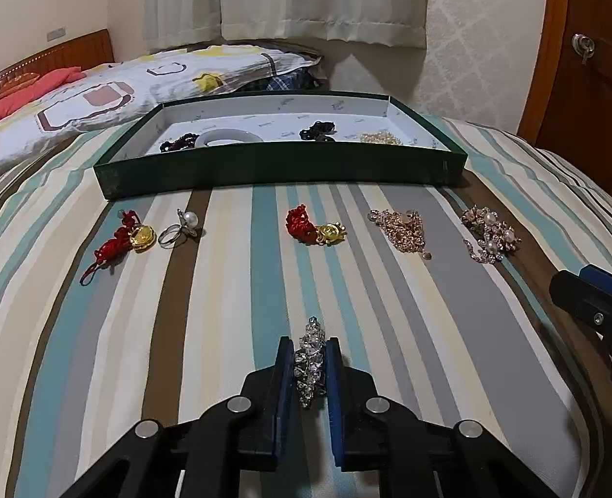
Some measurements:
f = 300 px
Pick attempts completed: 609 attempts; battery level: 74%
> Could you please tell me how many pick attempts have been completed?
609 attempts
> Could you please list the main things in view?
Jewelry pieces, tray, gripper, striped cloth, quilt, curtain, door
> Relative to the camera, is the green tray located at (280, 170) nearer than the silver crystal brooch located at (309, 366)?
No
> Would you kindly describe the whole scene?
A black gripper reaches over a striped cloth and holds a sparkly silver ornament between its jaws. Several small pieces of jewelry lie on the cloth in front of a shallow tray with a white inside and dark green sides. A patterned quilt, a pale curtain and part of a brown door are visible in the background.
